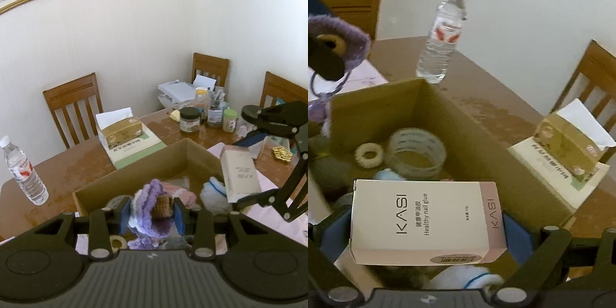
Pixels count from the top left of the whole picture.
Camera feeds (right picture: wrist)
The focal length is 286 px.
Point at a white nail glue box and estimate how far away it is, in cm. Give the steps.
Location: (423, 222)
Edges: (351, 222), (503, 224)
Size in pixels = √((503 − 351)² + (224 − 222)²) = 152 px
True size ≈ 6.8 cm
Distance = focal length × true size / size in pixels = 286 × 6.8 / 152 = 12.8 cm
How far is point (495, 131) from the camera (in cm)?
55.6
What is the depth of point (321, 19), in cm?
17.2
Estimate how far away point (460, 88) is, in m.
0.636
